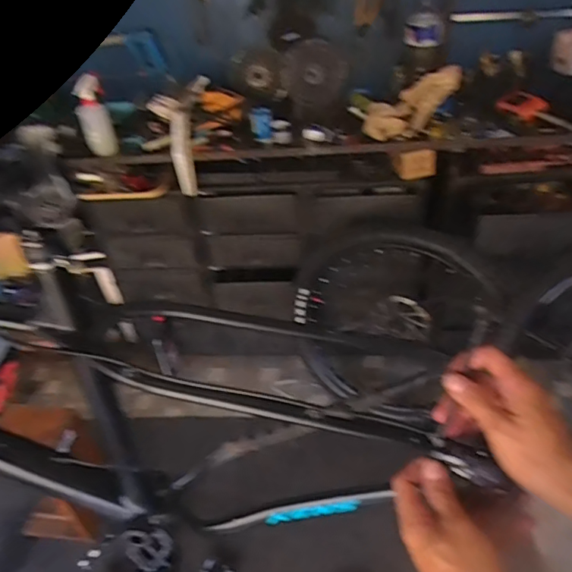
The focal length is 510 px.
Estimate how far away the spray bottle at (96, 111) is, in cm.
148.6
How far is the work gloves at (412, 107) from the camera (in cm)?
147.4
